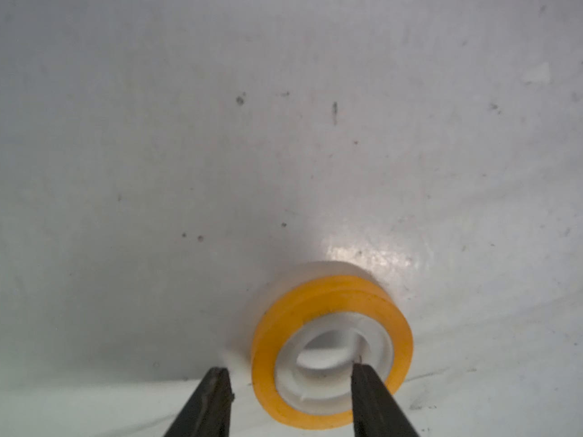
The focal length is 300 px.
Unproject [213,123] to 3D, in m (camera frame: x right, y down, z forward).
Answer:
(-0.018, -0.021, 0.070)

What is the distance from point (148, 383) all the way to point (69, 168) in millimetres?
68

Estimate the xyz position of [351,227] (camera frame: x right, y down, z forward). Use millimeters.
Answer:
(17, 2, 89)

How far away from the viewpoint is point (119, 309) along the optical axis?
85mm

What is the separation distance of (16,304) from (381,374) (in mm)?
110

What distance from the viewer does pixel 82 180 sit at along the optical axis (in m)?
0.069

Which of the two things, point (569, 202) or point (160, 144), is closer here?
point (160, 144)

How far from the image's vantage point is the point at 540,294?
4.52 inches

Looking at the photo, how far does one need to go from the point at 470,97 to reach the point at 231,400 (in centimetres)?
11.1

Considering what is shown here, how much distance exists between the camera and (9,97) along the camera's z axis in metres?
0.060

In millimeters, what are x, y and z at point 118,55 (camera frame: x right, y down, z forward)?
(-37, -32, 61)

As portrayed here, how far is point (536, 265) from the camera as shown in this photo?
0.108 m

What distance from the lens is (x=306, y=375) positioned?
0.333 feet

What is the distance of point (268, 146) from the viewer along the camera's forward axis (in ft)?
0.245

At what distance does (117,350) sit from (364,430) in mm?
73

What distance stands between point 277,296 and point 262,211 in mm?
28

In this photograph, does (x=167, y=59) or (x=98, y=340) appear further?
(x=98, y=340)

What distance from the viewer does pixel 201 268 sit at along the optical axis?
85 mm

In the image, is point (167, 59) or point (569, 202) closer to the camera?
point (167, 59)

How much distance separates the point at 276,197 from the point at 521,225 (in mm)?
80

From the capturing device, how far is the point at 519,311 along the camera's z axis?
0.117m
